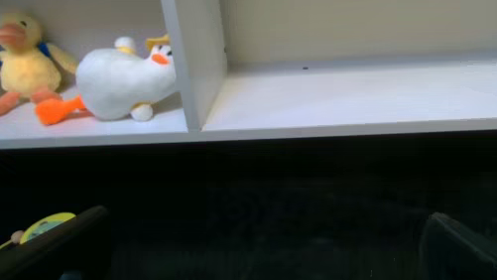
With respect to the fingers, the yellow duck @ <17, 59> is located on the left.
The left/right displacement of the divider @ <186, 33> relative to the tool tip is 80 mm left.
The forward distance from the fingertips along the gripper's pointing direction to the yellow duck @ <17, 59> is 310 mm.
